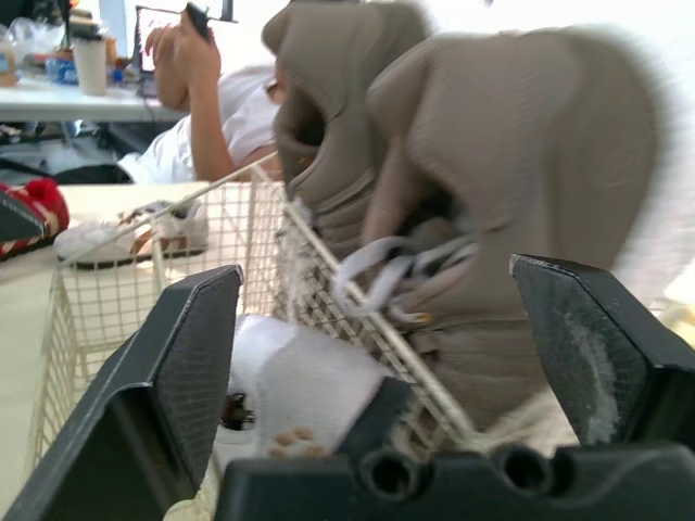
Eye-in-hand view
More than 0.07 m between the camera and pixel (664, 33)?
Yes
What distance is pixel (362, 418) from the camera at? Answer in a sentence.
I'd estimate 0.12 m.
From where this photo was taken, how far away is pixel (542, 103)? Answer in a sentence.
I'd say 0.11 m.
